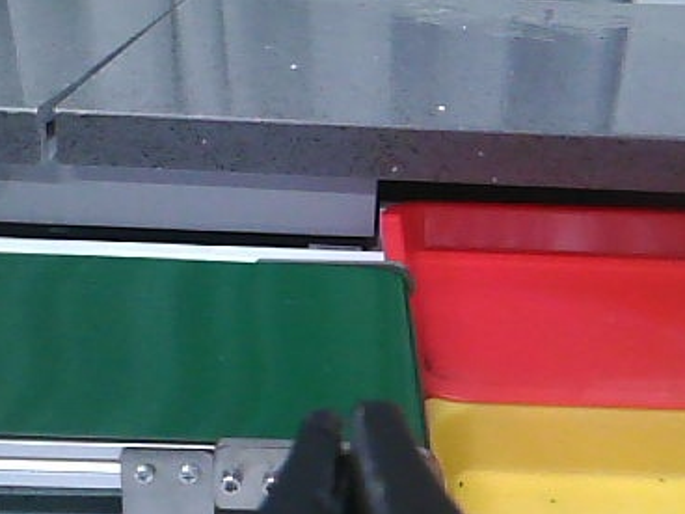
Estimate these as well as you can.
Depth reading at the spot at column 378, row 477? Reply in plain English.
It's roughly 9.4 centimeters from the lens.
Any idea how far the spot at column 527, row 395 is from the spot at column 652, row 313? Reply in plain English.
roughly 18.2 centimeters
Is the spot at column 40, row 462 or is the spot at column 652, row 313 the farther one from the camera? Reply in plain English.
The spot at column 652, row 313, it's more distant.
